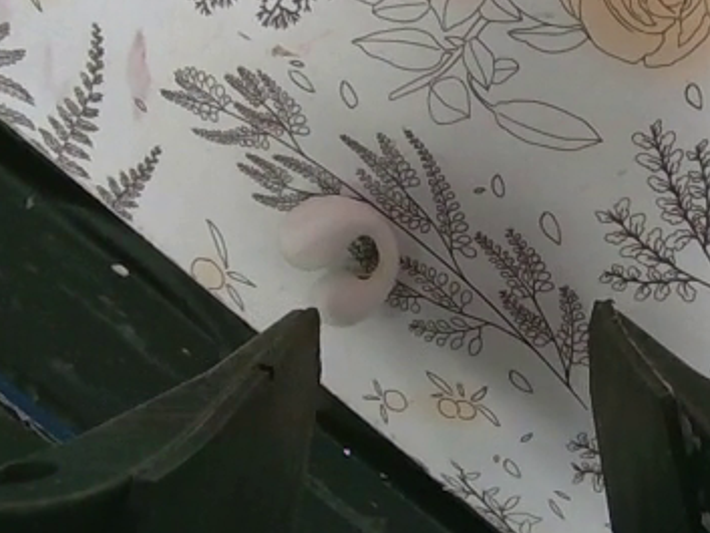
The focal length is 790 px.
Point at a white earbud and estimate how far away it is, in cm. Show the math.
Location: (320, 232)
Opposite edges: (310, 200), (379, 304)
Size in pixels = sqrt((379 - 310)**2 + (304 - 200)**2) = 125 px
Physical size ~ 2.7 cm
Distance = focal length * physical size / size in pixels = 790 * 2.7 / 125 = 17.1 cm
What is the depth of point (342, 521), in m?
0.206
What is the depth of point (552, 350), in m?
0.166
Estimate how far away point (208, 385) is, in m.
0.105
